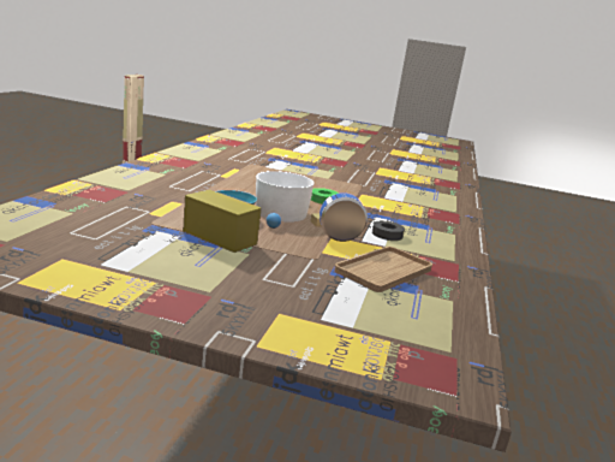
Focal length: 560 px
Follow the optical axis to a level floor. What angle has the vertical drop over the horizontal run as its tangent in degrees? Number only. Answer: 20
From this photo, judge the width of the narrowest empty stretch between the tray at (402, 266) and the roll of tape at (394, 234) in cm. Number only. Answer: 6.1
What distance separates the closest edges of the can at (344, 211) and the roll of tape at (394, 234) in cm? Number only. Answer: 4.2
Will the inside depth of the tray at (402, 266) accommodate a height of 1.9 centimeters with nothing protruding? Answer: no
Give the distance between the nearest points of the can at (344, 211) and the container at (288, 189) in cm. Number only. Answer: 6.4
